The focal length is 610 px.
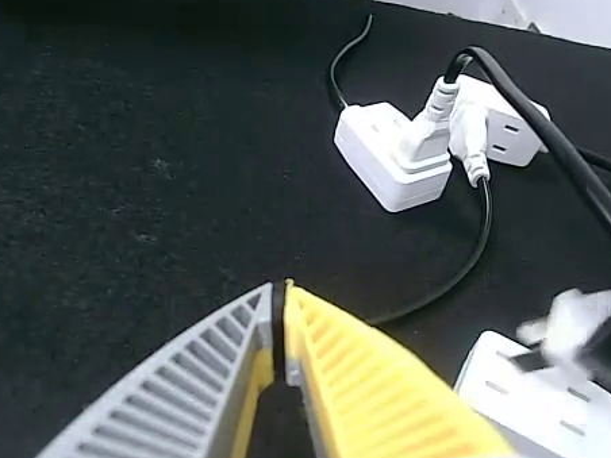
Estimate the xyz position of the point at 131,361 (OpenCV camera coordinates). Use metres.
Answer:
(-0.050, 0.038, 0.179)

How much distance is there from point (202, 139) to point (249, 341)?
154mm

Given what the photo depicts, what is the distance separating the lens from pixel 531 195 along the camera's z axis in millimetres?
278

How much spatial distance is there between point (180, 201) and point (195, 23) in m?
0.133

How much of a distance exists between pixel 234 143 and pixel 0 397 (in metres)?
0.131

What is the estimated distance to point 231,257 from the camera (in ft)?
0.701

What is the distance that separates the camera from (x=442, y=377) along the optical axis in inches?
7.87

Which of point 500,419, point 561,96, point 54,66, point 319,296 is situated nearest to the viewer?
point 500,419

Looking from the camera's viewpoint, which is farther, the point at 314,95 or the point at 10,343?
the point at 314,95

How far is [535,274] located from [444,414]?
16.6 cm

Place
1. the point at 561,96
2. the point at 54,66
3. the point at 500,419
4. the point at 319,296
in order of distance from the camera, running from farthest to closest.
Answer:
the point at 561,96 → the point at 54,66 → the point at 319,296 → the point at 500,419

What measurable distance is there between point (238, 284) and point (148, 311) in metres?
0.031

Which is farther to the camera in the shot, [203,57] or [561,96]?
[561,96]

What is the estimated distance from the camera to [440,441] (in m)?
0.088

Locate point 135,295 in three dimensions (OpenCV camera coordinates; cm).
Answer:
(-5.3, 2.1, 19.5)

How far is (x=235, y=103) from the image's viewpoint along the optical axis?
0.276 metres

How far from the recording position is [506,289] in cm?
23.3

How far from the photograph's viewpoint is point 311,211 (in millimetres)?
238

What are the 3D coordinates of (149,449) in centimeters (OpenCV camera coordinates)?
(-2.2, 3.0, 8.7)

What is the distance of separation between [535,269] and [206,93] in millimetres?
160

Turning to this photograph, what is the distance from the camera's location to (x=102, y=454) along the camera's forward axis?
0.086 meters

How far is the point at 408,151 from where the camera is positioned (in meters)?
0.234

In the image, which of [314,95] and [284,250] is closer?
[284,250]
